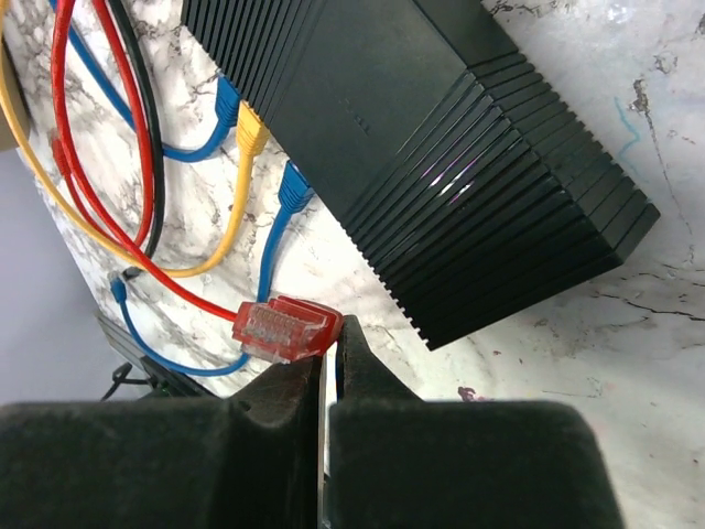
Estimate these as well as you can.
> If I'm looking through this camera, how far away is the surface at (119, 335) (cm)? Number only.
66.5
> Could you estimate how far the surface at (183, 149) is from the camera (cm)? Number only.
24.5
> What is the depth value of the surface at (402, 174) (cm)? Number only.
11.2
> Would you say the surface at (640, 92) sits under 4 cm away from the camera?
No
